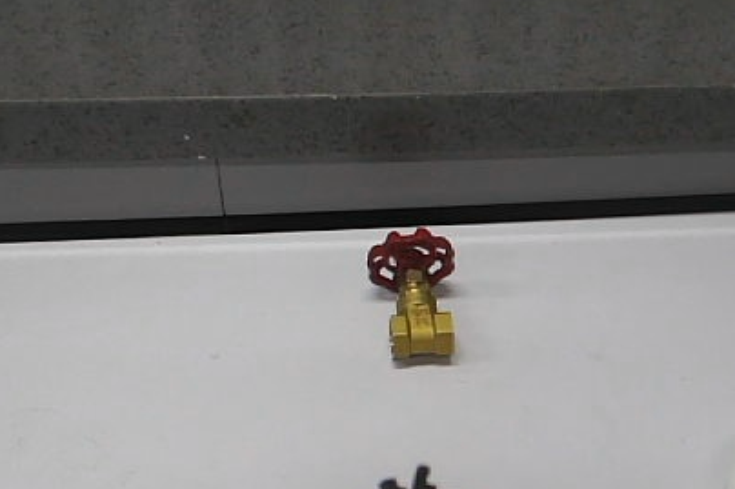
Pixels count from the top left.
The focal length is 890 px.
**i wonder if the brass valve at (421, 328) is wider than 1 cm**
yes

